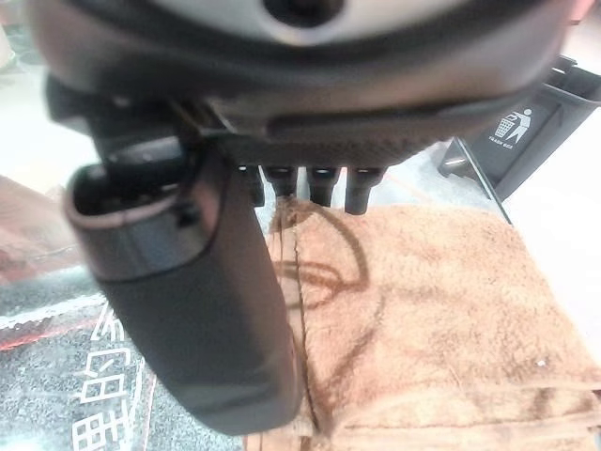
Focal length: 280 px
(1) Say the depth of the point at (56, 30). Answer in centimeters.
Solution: 4.0 centimeters or so.
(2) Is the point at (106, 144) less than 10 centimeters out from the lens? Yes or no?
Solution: yes
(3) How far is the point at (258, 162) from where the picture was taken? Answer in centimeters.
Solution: 7.5 centimeters.
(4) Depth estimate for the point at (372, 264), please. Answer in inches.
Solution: It's roughly 7.5 inches from the lens.
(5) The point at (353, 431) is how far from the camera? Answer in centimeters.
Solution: About 13.1 centimeters from the camera.
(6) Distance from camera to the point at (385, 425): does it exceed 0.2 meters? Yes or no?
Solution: no
